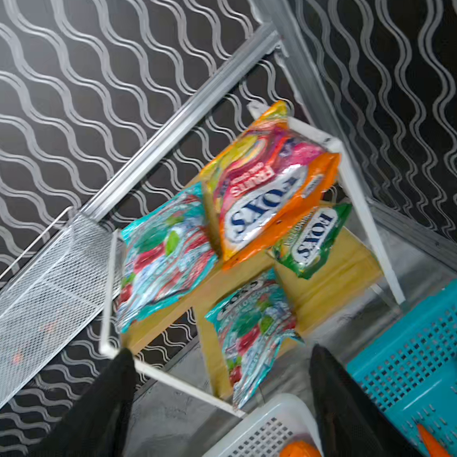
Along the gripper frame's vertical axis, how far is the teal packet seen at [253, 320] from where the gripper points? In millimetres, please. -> Down: 202 mm.
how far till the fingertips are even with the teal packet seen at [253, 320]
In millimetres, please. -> 200 mm.
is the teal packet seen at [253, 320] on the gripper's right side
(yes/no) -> Yes.
